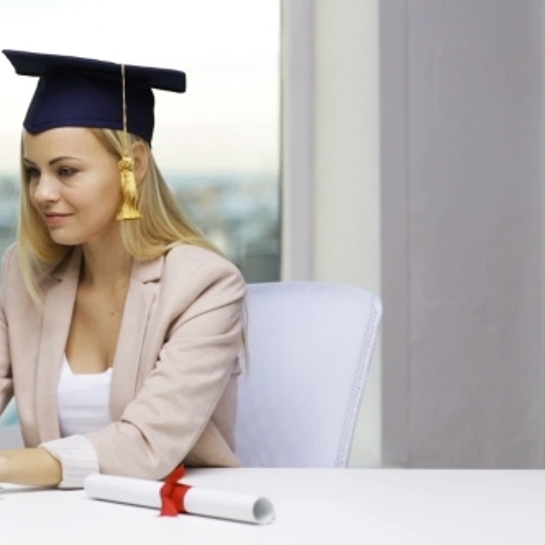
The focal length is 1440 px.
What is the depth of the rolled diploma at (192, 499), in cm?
161.5
